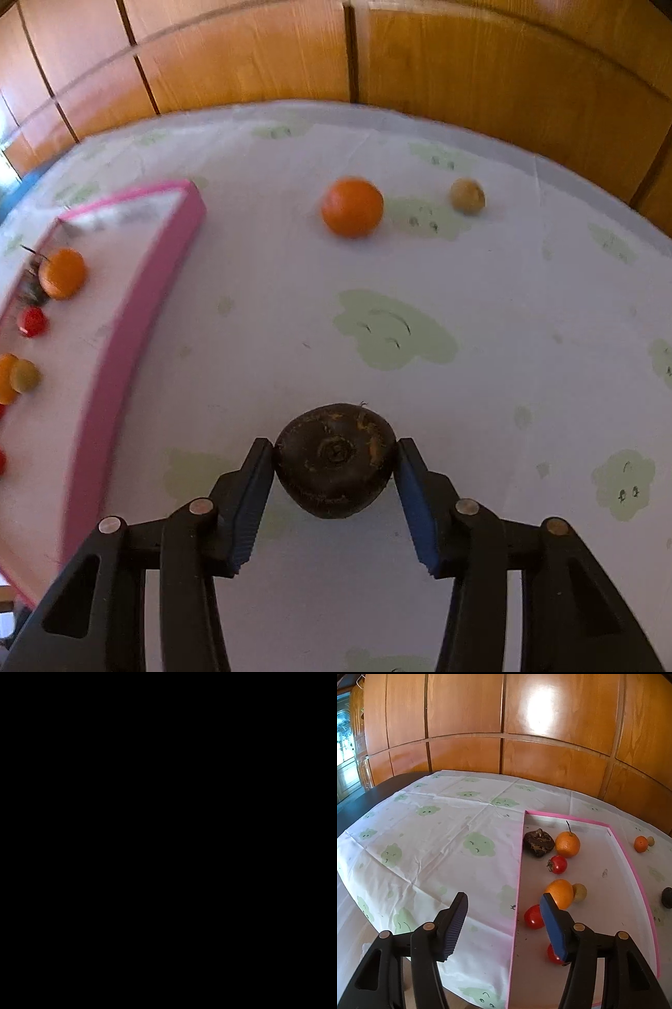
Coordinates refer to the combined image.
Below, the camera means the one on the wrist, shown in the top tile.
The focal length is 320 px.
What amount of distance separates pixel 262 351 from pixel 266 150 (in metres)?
0.210

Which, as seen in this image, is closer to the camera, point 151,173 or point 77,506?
point 77,506

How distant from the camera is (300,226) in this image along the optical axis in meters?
0.203

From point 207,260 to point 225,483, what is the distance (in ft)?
0.501

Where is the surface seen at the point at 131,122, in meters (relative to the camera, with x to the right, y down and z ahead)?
(-0.388, -0.424, 0.415)

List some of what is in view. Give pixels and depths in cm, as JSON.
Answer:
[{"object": "pink-rimmed tray", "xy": [133, 331], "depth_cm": 15.0}, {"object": "dark round fruit", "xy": [334, 460], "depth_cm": 10.2}, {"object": "small tan fruit", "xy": [467, 195], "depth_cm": 19.5}]

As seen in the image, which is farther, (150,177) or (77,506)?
(150,177)

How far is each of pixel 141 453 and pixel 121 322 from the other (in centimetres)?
6.8

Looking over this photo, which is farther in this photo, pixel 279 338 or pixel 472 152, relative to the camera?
pixel 472 152

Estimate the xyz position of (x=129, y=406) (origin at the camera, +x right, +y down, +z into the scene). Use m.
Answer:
(-0.114, 0.037, 0.146)

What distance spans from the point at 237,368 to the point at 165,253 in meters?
0.089

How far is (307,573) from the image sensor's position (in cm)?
10.8

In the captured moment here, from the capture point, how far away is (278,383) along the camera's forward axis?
152mm

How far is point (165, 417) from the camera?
5.66 inches

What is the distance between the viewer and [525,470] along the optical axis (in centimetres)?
12.5

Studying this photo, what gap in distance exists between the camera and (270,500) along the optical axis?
0.125 meters

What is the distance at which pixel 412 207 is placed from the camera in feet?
0.690

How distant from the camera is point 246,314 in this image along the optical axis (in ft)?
0.563
